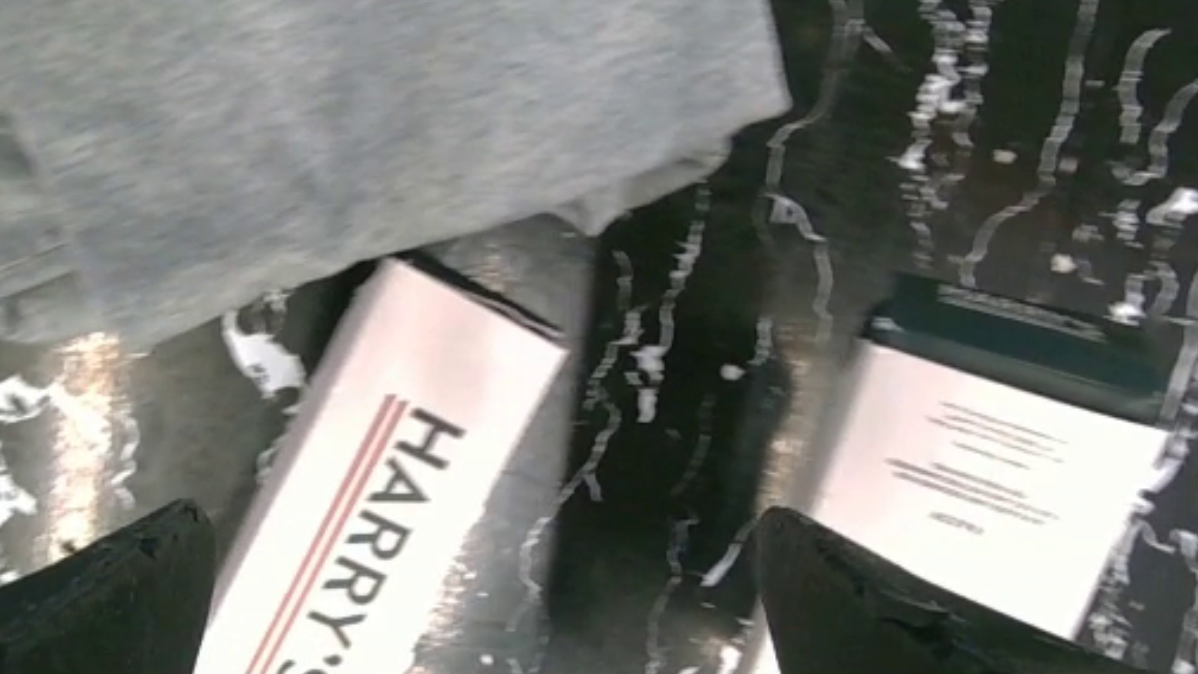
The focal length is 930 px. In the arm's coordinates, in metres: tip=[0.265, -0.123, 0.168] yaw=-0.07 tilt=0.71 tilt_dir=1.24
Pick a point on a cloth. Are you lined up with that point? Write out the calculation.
Cloth: pixel (202, 72)
Spot straight below the gripper: (403, 403)
Error right in the image ~ -0.053 m
Error up in the image ~ 0.089 m
Image right, in the arm's axes = (cos(yaw), sin(yaw)) = (cos(-0.07), sin(-0.07)) = (0.998, -0.070)
Image up, in the arm's axes = (-sin(yaw), cos(yaw)) = (0.070, 0.998)
Move = error right * image right + error up * image up = -0.053 * (0.998, -0.070) + 0.089 * (0.070, 0.998) = (-0.047, 0.093) m
Target = tip + move = (0.265, -0.123) + (-0.047, 0.093) = (0.218, -0.030) m
Length of the move = sqrt((-0.047)**2 + 0.093**2) = 0.104 m
Lined up (within 0.02 m)? 0.104 >= 0.02, so no
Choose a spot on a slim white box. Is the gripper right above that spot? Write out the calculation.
Slim white box: pixel (988, 444)
Spot straight below the gripper: (403, 403)
Error right in the image ~ 0.102 m
Error up in the image ~ 0.008 m (measured parallel to the ground, though from here the point appears below the landing spot)
Image right, in the arm's axes = (cos(yaw), sin(yaw)) = (cos(-0.07), sin(-0.07)) = (0.998, -0.070)
Image up, in the arm's axes = (-sin(yaw), cos(yaw)) = (0.070, 0.998)
Move = error right * image right + error up * image up = 0.102 * (0.998, -0.070) + 0.008 * (0.070, 0.998) = (0.102, 0.001) m
Target = tip + move = (0.265, -0.123) + (0.102, 0.001) = (0.367, -0.122) m
Length of the move = sqrt(0.102**2 + 0.001**2) = 0.102 m
Lined up (within 0.02 m)? 0.102 >= 0.02, so no
